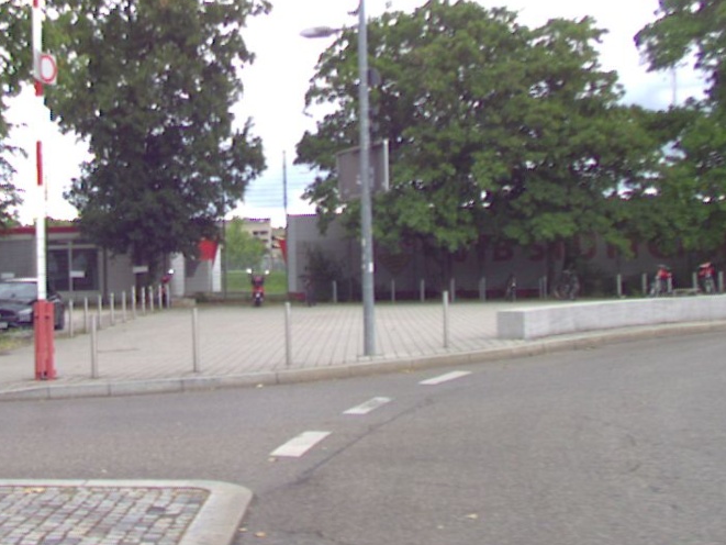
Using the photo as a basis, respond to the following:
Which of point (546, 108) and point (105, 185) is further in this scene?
point (105, 185)

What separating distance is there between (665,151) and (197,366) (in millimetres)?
28595

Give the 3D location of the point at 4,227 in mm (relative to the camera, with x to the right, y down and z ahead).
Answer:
(-14227, -1708, 42054)

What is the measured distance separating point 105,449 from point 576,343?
11.8 m

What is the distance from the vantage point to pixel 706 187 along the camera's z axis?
40.9m

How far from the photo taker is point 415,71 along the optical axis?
134ft

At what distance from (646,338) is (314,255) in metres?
24.4

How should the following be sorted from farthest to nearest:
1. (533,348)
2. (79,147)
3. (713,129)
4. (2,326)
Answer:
1. (79,147)
2. (713,129)
3. (2,326)
4. (533,348)

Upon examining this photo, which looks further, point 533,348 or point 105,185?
point 105,185

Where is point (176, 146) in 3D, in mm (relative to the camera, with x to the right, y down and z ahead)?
(-6906, -4526, 40121)

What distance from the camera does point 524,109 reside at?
38191mm

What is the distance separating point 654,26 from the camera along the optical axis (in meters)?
42.3

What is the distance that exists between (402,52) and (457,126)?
195 inches

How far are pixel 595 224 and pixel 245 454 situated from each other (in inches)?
1216

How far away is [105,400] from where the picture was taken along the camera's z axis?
46.7 ft

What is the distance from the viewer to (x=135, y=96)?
39101mm

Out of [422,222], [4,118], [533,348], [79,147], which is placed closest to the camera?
[533,348]

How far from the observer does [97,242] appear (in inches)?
1607

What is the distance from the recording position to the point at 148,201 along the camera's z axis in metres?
39.1

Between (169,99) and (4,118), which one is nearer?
(4,118)

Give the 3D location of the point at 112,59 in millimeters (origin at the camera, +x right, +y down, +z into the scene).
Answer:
(-10136, -8425, 43580)

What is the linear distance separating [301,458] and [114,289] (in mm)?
38220

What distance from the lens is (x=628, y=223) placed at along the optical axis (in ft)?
130
